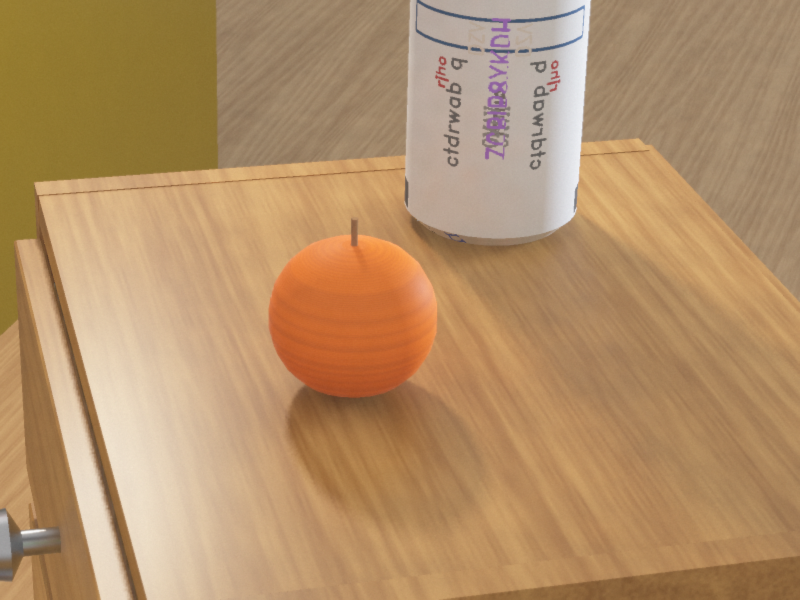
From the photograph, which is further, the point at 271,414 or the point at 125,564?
the point at 271,414

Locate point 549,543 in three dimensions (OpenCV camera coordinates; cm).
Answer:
(4.7, 7.7, 69.9)

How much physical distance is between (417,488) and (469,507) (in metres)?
0.020

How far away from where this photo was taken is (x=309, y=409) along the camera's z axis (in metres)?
0.774

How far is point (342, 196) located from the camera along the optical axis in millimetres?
945

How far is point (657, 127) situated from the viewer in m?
3.905

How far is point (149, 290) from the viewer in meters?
0.857

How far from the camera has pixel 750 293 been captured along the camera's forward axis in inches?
34.18

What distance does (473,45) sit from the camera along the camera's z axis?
86.1 centimetres

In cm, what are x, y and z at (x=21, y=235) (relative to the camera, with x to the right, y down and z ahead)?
(-35.0, -6.0, 203.7)

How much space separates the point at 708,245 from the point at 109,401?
0.272 metres

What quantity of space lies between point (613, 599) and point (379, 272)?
145mm

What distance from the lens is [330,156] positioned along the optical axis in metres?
3.744

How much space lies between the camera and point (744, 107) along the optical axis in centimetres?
400.7

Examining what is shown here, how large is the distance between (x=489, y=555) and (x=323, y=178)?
12.12 inches

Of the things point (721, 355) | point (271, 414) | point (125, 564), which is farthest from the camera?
point (721, 355)

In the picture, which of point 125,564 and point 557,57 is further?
point 557,57

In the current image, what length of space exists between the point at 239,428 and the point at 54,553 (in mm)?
138

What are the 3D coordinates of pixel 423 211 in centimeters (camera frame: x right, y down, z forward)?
(1.0, -3.6, 90.5)

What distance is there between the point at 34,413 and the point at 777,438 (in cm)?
31.3

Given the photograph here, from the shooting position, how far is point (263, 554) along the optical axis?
68.9 cm

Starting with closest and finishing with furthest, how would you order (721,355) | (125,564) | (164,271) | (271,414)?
(125,564) → (271,414) → (721,355) → (164,271)
